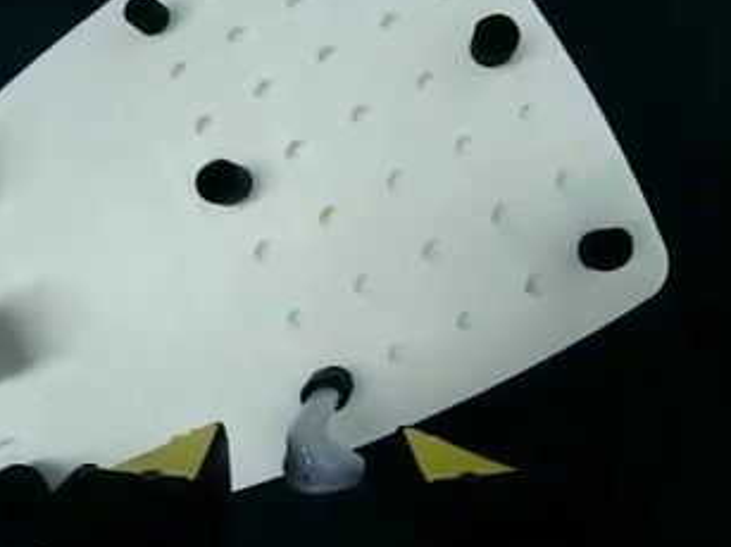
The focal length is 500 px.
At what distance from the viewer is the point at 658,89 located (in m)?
0.127

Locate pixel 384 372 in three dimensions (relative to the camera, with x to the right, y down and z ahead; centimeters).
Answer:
(0.5, 2.7, 13.3)

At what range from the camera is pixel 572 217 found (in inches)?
4.95

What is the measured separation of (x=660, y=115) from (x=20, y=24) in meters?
0.230

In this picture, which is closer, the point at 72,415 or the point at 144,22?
the point at 144,22

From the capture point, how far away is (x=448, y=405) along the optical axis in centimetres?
13.3

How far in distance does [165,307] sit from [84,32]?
0.096m

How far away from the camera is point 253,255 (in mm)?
133

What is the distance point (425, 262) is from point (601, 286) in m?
0.049

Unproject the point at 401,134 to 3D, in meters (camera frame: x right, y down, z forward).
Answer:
(0.010, -0.036, 0.128)

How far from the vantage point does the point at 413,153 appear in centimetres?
12.8

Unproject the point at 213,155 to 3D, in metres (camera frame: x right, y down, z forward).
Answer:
(-0.042, -0.033, 0.132)

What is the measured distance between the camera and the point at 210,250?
134 mm

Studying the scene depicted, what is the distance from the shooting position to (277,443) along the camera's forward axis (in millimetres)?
138

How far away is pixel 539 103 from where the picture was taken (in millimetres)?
124

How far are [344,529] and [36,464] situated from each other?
0.114 metres

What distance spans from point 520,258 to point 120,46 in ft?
0.442

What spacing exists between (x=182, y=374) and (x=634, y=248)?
0.133 m

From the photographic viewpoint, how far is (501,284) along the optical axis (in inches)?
5.07
